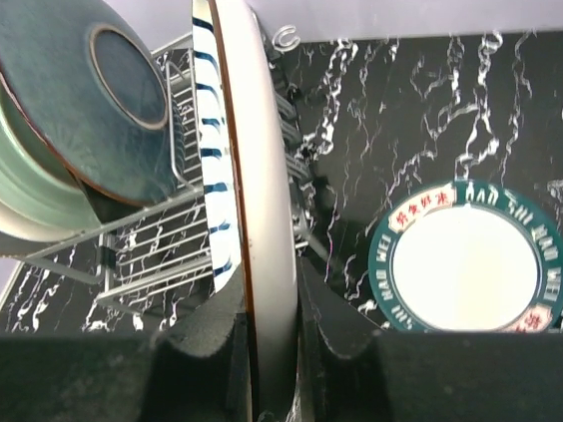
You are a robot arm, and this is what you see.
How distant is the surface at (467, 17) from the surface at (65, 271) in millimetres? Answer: 633mm
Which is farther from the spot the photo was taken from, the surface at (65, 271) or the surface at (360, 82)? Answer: the surface at (360, 82)
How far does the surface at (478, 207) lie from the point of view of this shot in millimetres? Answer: 452mm
